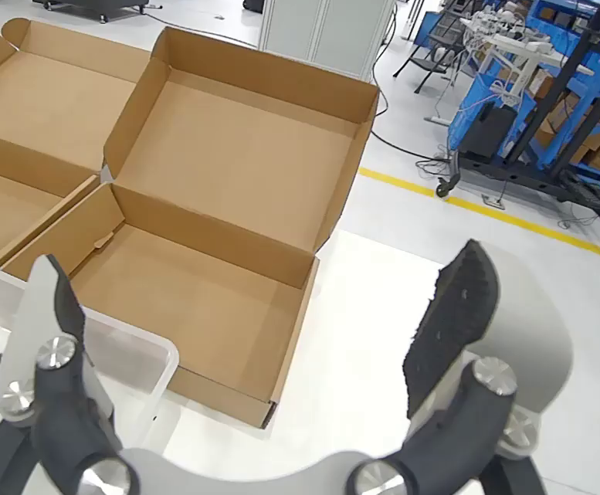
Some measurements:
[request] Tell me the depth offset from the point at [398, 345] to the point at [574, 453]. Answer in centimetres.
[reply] The gap is 61.2 cm.
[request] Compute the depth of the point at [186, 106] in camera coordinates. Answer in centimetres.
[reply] Roughly 51.5 cm.
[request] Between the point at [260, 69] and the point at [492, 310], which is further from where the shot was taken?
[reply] The point at [260, 69] is further away.
